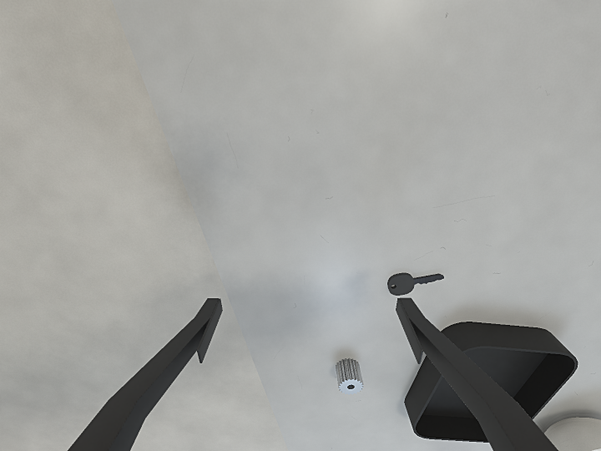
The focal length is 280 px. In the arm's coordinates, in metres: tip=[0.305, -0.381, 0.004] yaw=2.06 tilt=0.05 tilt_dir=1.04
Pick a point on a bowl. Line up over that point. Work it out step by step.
Bowl: at (576, 434)
Where the gripper would land: (306, 259)
Error right in the picture ~ 0.264 m
Error up in the picture ~ -0.197 m
Picture right, in the arm's axes = (cos(yaw), sin(yaw)) = (cos(2.06), sin(2.06)) = (-0.470, 0.883)
Picture up, in the arm's axes = (-sin(yaw), cos(yaw)) = (-0.883, -0.470)
Move = error right * picture right + error up * picture up = 0.264 * (-0.470, 0.883) + (-0.197) * (-0.883, -0.470) = (0.050, 0.326) m
Target = tip + move = (0.305, -0.381) + (0.050, 0.326) = (0.355, -0.055) m
Distance to move = sqrt(0.050**2 + 0.326**2) = 0.330 m
Lined up before the move (within 0.02 m)? 0.330 >= 0.02, so no
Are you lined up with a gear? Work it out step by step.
Gear: at (349, 376)
Where the gripper would land: (306, 259)
Error right in the picture ~ 0.036 m
Error up in the picture ~ -0.110 m
Picture right, in the arm's axes = (cos(yaw), sin(yaw)) = (cos(2.06), sin(2.06)) = (-0.470, 0.883)
Picture up, in the arm's axes = (-sin(yaw), cos(yaw)) = (-0.883, -0.470)
Move = error right * picture right + error up * picture up = 0.036 * (-0.470, 0.883) + (-0.110) * (-0.883, -0.470) = (0.080, 0.083) m
Target = tip + move = (0.305, -0.381) + (0.080, 0.083) = (0.385, -0.298) m
Distance to move = sqrt(0.080**2 + 0.083**2) = 0.115 m
Lined up (within 0.02 m)? 0.115 >= 0.02, so no
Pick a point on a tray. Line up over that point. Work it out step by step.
Tray: at (502, 366)
Where the gripper would land: (306, 259)
Error right in the picture ~ 0.181 m
Error up in the picture ~ -0.121 m
Picture right, in the arm's axes = (cos(yaw), sin(yaw)) = (cos(2.06), sin(2.06)) = (-0.470, 0.883)
Picture up, in the arm's axes = (-sin(yaw), cos(yaw)) = (-0.883, -0.470)
Move = error right * picture right + error up * picture up = 0.181 * (-0.470, 0.883) + (-0.121) * (-0.883, -0.470) = (0.022, 0.217) m
Target = tip + move = (0.305, -0.381) + (0.022, 0.217) = (0.327, -0.164) m
Distance to move = sqrt(0.022**2 + 0.217**2) = 0.218 m
Lined up before the move (within 0.02 m)? 0.218 >= 0.02, so no
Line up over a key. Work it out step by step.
Key: at (408, 282)
Where the gripper would land: (306, 259)
Error right in the picture ~ 0.078 m
Error up in the picture ~ -0.021 m
Picture right, in the arm's axes = (cos(yaw), sin(yaw)) = (cos(2.06), sin(2.06)) = (-0.470, 0.883)
Picture up, in the arm's axes = (-sin(yaw), cos(yaw)) = (-0.883, -0.470)
Move = error right * picture right + error up * picture up = 0.078 * (-0.470, 0.883) + (-0.021) * (-0.883, -0.470) = (-0.018, 0.079) m
Target = tip + move = (0.305, -0.381) + (-0.018, 0.079) = (0.287, -0.302) m
Distance to move = sqrt((-0.018)**2 + 0.079**2) = 0.081 m
Lined up before the move (within 0.02 m)? 0.081 >= 0.02, so no
